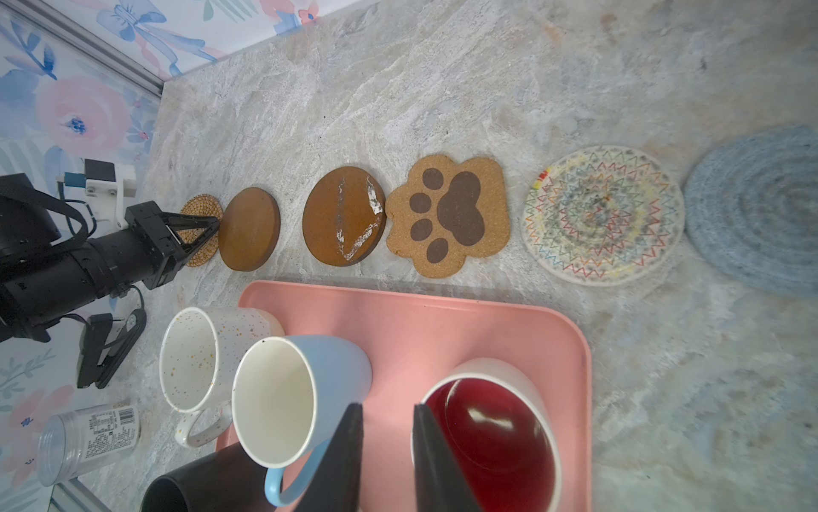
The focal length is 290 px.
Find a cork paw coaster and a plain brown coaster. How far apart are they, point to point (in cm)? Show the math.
Cork paw coaster: at (447, 212), depth ~ 28.7 cm
Plain brown coaster: at (251, 221), depth ~ 39.9 cm
Difference in the image plane ~ 25.0 cm
Depth difference = 39.9 - 28.7 = 11.2 cm
Total distance = sqrt(difference in the image plane**2 + depth difference**2) = sqrt(25.0**2 + 11.2**2) = 27.4 cm
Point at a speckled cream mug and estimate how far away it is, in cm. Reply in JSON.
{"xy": [220, 342], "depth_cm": 26.0}
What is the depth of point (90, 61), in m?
0.545
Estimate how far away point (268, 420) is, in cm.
23.5
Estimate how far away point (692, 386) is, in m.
0.195
